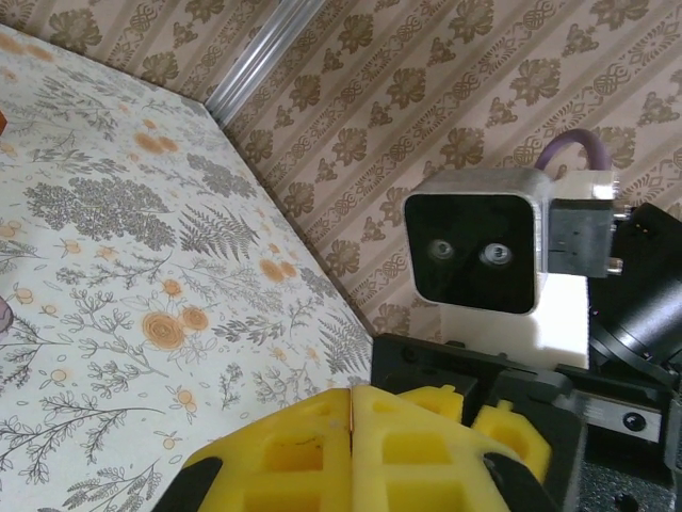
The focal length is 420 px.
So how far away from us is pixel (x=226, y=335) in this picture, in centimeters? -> about 42.4 cm
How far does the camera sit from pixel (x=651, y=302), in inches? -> about 6.8 in
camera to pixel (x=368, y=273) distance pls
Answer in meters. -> about 0.721 m
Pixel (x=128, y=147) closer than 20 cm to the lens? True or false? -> false
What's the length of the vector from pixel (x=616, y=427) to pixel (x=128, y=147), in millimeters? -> about 562 mm
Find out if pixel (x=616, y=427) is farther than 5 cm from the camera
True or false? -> true
